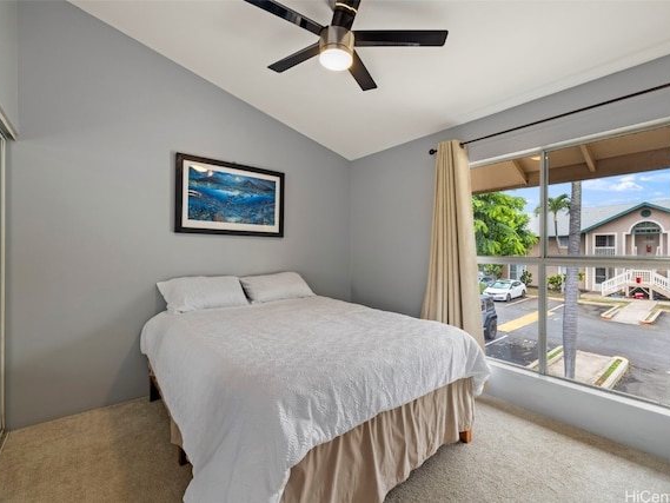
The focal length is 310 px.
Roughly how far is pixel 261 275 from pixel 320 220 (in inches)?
38.2

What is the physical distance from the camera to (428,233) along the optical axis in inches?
120

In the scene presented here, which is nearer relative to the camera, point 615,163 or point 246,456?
point 246,456

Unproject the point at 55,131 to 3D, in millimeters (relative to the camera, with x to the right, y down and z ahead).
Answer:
(-1987, -859, 2288)

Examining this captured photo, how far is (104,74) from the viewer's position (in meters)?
2.47

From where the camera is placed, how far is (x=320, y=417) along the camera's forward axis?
1.21 meters

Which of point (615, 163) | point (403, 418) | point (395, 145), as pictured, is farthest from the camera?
point (395, 145)

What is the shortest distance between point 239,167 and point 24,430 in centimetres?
250

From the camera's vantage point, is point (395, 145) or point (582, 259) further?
point (395, 145)

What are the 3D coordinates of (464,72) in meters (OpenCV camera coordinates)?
(0.94, -1.30, 2.21)

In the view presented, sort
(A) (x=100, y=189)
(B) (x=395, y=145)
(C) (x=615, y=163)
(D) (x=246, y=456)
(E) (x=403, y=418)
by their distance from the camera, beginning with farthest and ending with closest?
(B) (x=395, y=145) → (A) (x=100, y=189) → (C) (x=615, y=163) → (E) (x=403, y=418) → (D) (x=246, y=456)

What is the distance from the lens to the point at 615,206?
2.06m

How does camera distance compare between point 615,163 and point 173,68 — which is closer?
point 615,163

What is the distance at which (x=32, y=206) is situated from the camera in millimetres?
2206

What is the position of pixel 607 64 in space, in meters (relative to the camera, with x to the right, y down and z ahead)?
(1.73, -1.19, 1.92)

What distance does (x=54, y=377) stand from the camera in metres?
2.29

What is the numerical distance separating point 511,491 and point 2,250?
333cm

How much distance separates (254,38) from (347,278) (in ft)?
8.70

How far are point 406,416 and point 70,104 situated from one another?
309 cm

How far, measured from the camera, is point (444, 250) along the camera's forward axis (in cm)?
272

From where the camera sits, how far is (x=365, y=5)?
1.84 meters

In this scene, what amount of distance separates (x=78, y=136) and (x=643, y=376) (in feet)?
14.0

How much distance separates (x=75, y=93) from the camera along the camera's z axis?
93.1 inches
